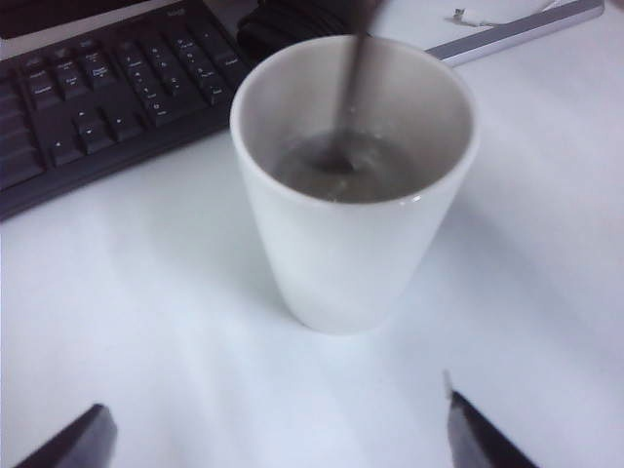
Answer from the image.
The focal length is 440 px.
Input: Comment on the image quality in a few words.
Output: Bright and washed out, slightly soft, with some blur.
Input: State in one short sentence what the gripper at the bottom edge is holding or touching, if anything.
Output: The gripper's tips are apart and don't appear to be holding anything.
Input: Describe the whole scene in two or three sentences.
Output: A white tapered cup stands on a white surface, with a dark, blurry stick-like object reaching down into it from above. Behind it are part of a black keyboard, a dark bundle that looks like cable, and a long grey bar. Two dark, blurred gripper tips show at the bottom edge.
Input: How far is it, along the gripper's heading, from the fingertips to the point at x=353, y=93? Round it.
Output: Approx. 11 centimetres.
